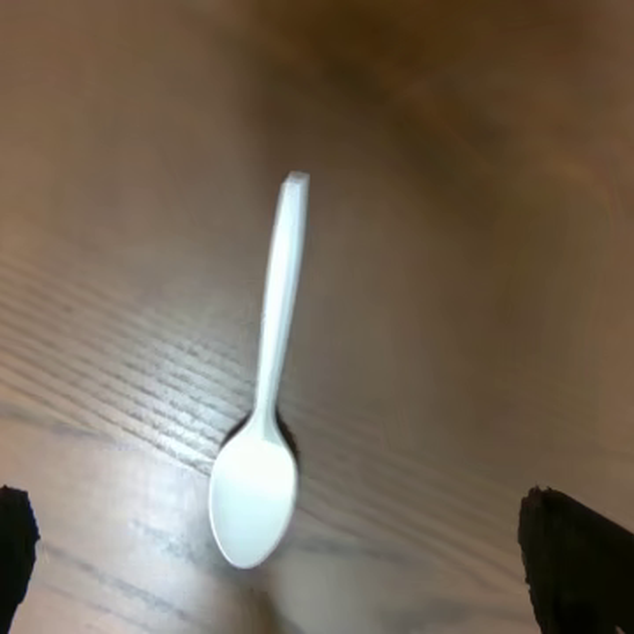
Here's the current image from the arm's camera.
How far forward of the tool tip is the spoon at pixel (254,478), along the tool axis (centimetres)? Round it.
13cm.
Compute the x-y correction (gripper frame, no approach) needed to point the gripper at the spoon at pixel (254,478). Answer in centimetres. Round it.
Left by 1cm, down by 11cm.
